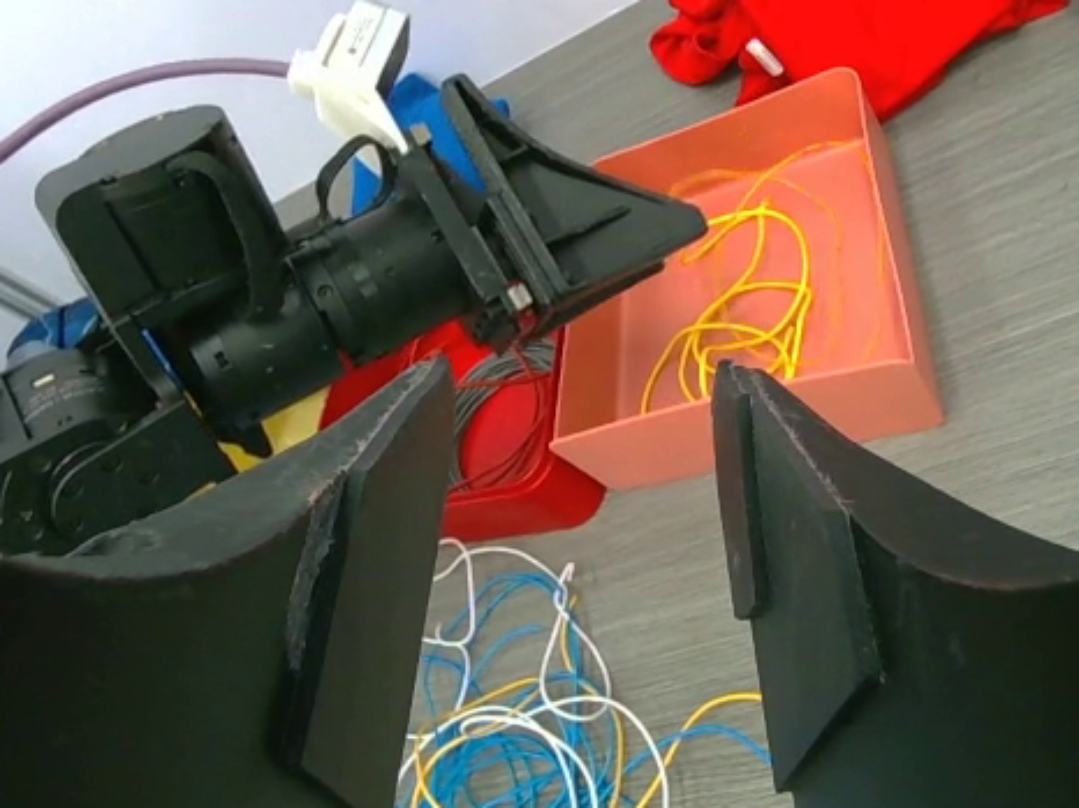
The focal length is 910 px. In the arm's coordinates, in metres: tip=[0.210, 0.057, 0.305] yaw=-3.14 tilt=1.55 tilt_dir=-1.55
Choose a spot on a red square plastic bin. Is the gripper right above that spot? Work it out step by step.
Red square plastic bin: pixel (867, 378)
Spot straight below the gripper: (1006, 738)
Gap right in the image ~ -0.011 m
Gap up in the image ~ 0.134 m
Image right, in the arm's axes = (cos(yaw), sin(yaw)) = (cos(-3.14), sin(-3.14)) = (-1.000, -0.002)
Image up, in the arm's axes = (-sin(yaw), cos(yaw)) = (0.002, -1.000)
Move = gap right * image right + gap up * image up = -0.011 * (-1.000, -0.002) + 0.134 * (0.002, -1.000) = (0.011, -0.134) m
Goal = tip + move = (0.210, 0.057) + (0.011, -0.134) = (0.221, -0.077) m
Length of the move = sqrt(0.011**2 + (-0.134)**2) = 0.134 m
Lined up (within 0.02 m)? 0.134 >= 0.02, so no
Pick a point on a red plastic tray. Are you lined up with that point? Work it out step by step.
Red plastic tray: pixel (554, 494)
Spot straight below the gripper: (1006, 738)
Gap right in the image ~ -0.188 m
Gap up in the image ~ 0.132 m
Image right, in the arm's axes = (cos(yaw), sin(yaw)) = (cos(-3.14), sin(-3.14)) = (-1.000, -0.002)
Image up, in the arm's axes = (-sin(yaw), cos(yaw)) = (0.002, -1.000)
Move = gap right * image right + gap up * image up = -0.188 * (-1.000, -0.002) + 0.132 * (0.002, -1.000) = (0.188, -0.132) m
Goal = tip + move = (0.210, 0.057) + (0.188, -0.132) = (0.398, -0.075) m
Length of the move = sqrt(0.188**2 + (-0.132)**2) = 0.230 m
Lined up (within 0.02 m)? 0.230 >= 0.02, so no
